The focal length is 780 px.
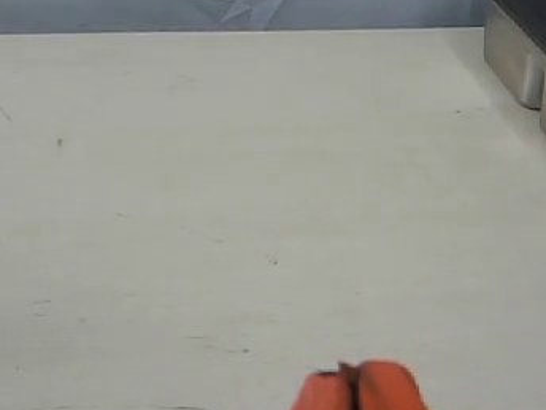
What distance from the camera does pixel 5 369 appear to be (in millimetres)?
360

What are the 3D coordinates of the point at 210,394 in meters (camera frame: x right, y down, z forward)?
(-0.027, 0.083, 0.344)

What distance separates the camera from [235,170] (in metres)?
0.49

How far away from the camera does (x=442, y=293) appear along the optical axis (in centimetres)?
39.7

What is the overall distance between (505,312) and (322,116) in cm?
22.2

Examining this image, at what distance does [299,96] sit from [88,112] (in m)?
0.15

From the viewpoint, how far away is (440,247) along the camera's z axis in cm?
42.8

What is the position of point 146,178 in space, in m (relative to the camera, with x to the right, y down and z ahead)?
(-0.076, -0.016, 0.486)

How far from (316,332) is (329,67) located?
30.1 cm

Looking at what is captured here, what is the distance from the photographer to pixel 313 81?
0.60m

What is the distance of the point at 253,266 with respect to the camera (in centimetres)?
41.7

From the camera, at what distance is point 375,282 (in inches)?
15.94

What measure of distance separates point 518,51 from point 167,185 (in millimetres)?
272

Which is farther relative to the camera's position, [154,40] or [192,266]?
[154,40]

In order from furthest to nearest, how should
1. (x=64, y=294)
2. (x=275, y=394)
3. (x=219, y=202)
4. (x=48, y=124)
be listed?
(x=48, y=124) → (x=219, y=202) → (x=64, y=294) → (x=275, y=394)

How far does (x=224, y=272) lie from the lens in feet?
1.35

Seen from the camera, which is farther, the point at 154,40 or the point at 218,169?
the point at 154,40

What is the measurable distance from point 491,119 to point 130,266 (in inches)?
11.08

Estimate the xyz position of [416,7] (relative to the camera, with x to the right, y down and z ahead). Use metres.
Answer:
(0.136, -0.187, 0.734)

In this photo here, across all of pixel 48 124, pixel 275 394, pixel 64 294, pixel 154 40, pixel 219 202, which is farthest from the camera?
pixel 154 40

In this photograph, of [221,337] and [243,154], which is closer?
[221,337]

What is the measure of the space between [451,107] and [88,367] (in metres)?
0.33

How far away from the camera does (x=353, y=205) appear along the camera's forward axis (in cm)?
46.2
